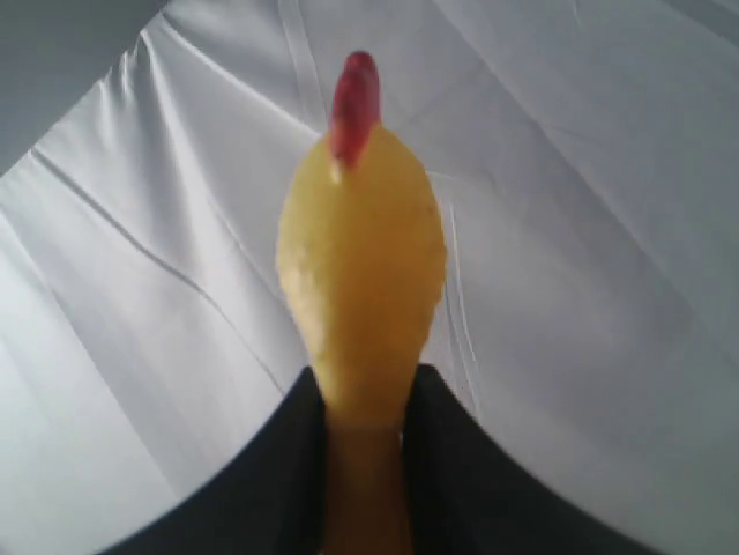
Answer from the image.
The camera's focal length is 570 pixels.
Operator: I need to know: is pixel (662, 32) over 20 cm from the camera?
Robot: yep
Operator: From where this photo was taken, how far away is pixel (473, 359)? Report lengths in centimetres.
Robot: roughly 50.7 cm
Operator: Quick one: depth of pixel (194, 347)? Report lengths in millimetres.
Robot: roughly 619 mm
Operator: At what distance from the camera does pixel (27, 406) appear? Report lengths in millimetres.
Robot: roughly 714 mm
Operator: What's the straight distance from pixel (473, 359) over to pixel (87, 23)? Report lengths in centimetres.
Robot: roughly 56.3 cm
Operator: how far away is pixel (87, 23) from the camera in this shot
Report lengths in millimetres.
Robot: roughly 652 mm
